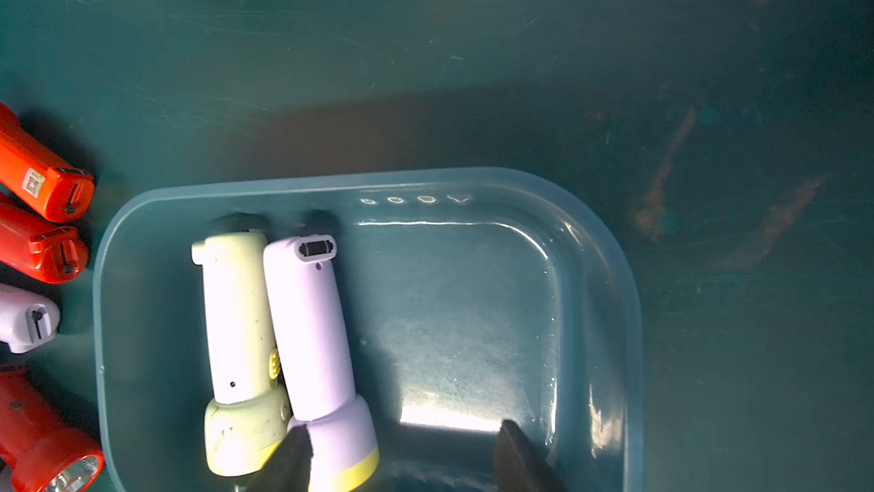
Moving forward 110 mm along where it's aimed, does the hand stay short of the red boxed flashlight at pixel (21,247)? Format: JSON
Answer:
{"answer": true}
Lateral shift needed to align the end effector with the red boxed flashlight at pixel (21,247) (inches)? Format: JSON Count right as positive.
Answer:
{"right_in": -10.1}
